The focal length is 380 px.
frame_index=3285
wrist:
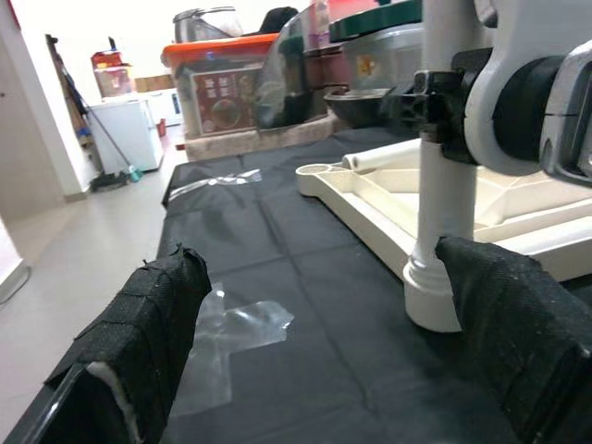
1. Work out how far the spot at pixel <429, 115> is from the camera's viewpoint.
0.197 metres
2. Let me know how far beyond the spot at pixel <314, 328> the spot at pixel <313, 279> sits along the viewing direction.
0.066 metres
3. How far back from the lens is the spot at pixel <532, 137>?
0.163 metres
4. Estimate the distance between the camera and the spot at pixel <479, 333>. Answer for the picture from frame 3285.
0.084 metres
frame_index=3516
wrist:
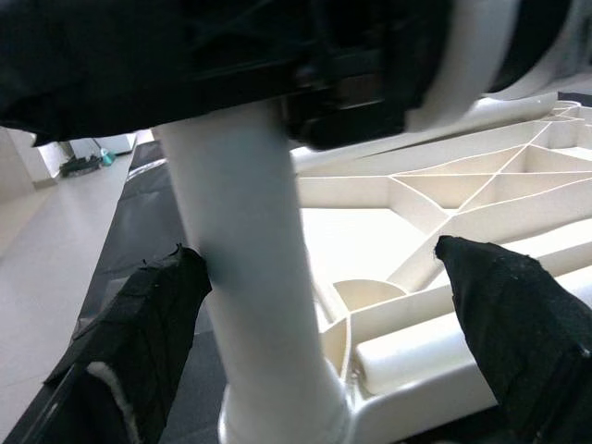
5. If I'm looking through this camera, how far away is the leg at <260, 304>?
0.106 metres
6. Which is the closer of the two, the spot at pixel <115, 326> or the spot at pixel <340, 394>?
The spot at pixel <115, 326>
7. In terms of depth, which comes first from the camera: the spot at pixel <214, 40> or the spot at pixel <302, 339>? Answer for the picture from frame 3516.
The spot at pixel <214, 40>
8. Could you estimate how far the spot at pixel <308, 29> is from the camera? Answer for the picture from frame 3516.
0.065 metres
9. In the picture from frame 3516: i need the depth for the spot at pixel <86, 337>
0.064 metres
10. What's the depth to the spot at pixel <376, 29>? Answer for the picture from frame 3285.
0.911 metres
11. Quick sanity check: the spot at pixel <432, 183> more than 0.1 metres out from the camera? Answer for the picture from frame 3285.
Yes
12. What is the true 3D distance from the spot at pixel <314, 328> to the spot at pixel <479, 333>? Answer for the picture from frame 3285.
0.223 metres
